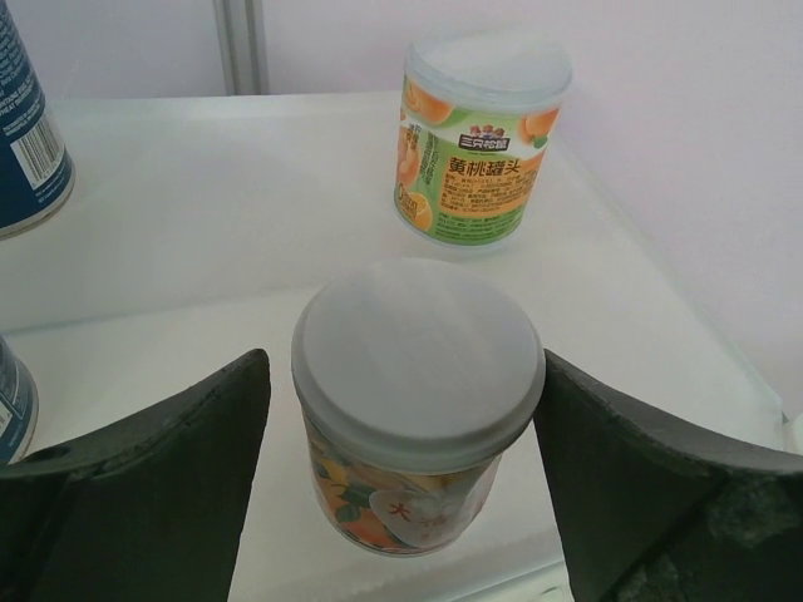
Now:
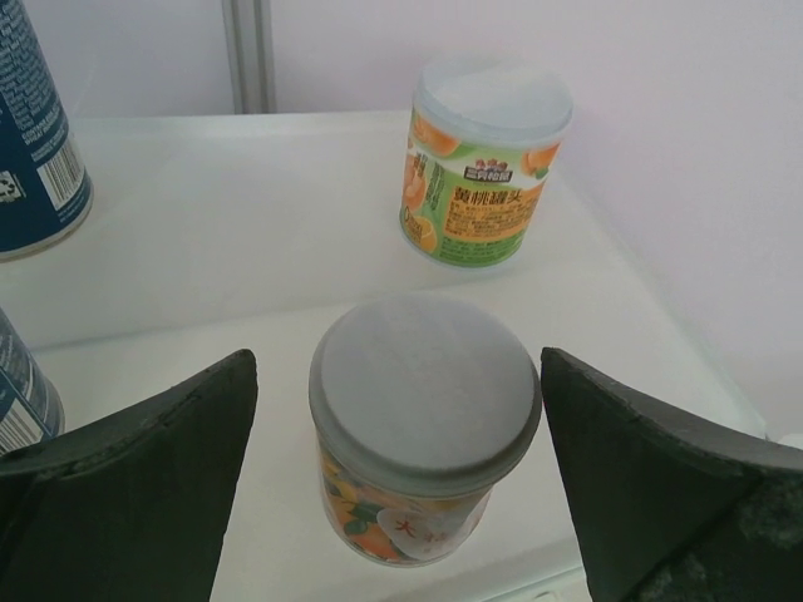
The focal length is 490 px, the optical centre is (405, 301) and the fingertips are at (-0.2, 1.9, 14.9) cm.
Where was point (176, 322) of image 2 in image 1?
[156, 305]
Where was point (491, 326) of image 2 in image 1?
[490, 293]
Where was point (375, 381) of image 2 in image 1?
[363, 349]
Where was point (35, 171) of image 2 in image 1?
[9, 146]
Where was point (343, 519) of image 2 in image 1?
[334, 505]
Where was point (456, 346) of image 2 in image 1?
[451, 313]
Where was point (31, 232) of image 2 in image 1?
[7, 213]
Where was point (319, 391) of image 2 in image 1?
[302, 362]
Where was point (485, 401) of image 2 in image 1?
[484, 368]
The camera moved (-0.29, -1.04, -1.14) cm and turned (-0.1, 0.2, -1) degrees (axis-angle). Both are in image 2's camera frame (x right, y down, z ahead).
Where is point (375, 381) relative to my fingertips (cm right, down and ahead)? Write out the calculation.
In image 1: (363, 349)
Lens distortion: small
With the camera's turn undone = (363, 349) rotated by (0.1, -0.2, 1) degrees = (360, 347)
Disparity in y = 347 − 381 = -34 px
Pixels from centre = 347 − 301 = 46 px
Depth = (focal length × move down − pixels from centre × move ahead) ÷ disparity = (490 × (-1.04) − 46 × (-1.14)) ÷ (-34) = (-509.6 − (-52.44)) ÷ (-34) = -457.16 ÷ (-34) = 13.4 cm
Right of the camera = (x − centre x) × depth ÷ focal length = (375 − 405) × 13.4 ÷ 490 = -0.8 cm
Down from the camera = (y − centre y) × depth ÷ focal length = (381 − 301) × 13.4 ÷ 490 = 2.2 cm
Offset = (right, down, depth) − fingertips = (-0.8, 2.2, 13.4) − (-0.2, 1.9, 14.9) = (-0.6, 0.3, -1.5) cm
Between the fingers? yes
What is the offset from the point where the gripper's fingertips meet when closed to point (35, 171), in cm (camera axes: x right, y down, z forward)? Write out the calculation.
In image 1: (9, 146)
Lens distortion: small
With the camera's turn undone = (9, 146) rotated by (0.1, -0.2, 1) degrees = (9, 138)
Disparity in y = 138 − 171 = -33 px
Pixels from centre = 138 − 301 = -163 px
Depth = (focal length × move down − pixels from centre × move ahead) ÷ disparity = (490 × (-1.04) − (-163) × (-1.14)) ÷ (-33) = (-509.6 − 185.82) ÷ (-33) = -695.42 ÷ (-33) = 21.1 cm
Right of the camera ≈ -16.1 cm
Down from the camera ≈ -5.7 cm
Offset = (right, down, depth) − fingertips = (-16.1, -5.7, 21.1) − (-0.2, 1.9, 14.9) = (-15.9, -7.6, 6.2) cm
Between the fingers? no
